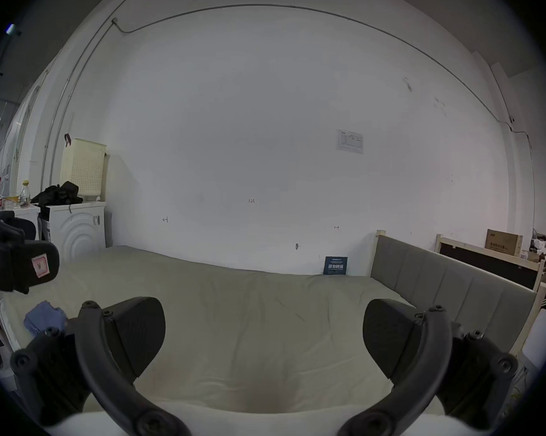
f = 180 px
Of the point at (384, 341) and the point at (122, 252), which is a longer way from the camera?
A. the point at (384, 341)
B. the point at (122, 252)
-> B. the point at (122, 252)
The point at (262, 166) — depth?
A. 45.7 inches
B. 71.3 inches
-> A. 45.7 inches
Find the distance between the point at (303, 60) and the point at (122, 252).
A. 25.1 inches
B. 37.1 inches
C. 54.8 inches
D. 81.1 inches
-> D. 81.1 inches
Need depth of the point at (370, 218) from the camera.
A. 33.5 inches
B. 47.9 inches
-> B. 47.9 inches
distance from camera to the point at (256, 271)?
A. 17.8 inches
B. 45.5 inches
C. 28.5 inches
-> B. 45.5 inches
Say the depth of the point at (145, 249).
A. 46.3 inches
B. 82.9 inches
-> A. 46.3 inches
